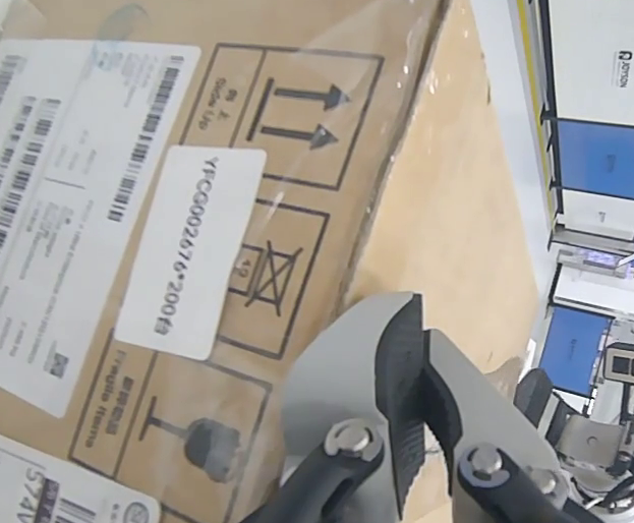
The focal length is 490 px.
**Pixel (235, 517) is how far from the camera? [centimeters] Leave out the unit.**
9.4

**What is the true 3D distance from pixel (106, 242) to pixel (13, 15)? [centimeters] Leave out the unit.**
10.6

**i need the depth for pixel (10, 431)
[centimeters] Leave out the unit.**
12.9

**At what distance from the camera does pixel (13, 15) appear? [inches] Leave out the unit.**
7.5

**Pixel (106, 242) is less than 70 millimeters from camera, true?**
no

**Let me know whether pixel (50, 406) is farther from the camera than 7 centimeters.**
yes

